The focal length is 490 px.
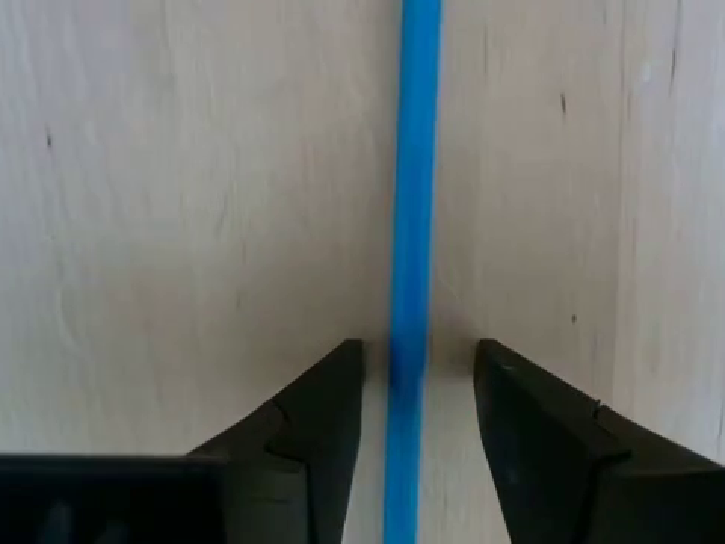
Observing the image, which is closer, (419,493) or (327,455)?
(327,455)

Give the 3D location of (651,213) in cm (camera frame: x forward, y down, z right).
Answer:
(10.0, -1.2, 6.1)

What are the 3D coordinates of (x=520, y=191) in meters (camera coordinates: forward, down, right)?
(0.098, -0.016, 0.032)

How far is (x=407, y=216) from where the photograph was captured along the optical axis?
0.10 metres

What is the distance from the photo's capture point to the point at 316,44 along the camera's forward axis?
0.09 metres

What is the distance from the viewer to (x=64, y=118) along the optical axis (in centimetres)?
9.4

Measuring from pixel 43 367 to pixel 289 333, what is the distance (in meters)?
0.05

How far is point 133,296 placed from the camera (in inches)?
3.99

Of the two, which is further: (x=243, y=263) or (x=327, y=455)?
(x=243, y=263)

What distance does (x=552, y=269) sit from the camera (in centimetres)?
10.1

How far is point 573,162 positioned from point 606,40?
0.02 metres

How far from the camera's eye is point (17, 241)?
0.322 ft

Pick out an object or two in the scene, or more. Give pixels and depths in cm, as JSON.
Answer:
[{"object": "blue pencil", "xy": [416, 180], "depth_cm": 9.7}]

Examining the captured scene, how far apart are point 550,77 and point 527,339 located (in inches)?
2.09

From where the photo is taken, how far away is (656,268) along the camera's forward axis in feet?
0.34

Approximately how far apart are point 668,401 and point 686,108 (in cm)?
6.4

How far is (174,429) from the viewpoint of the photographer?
4.22 inches
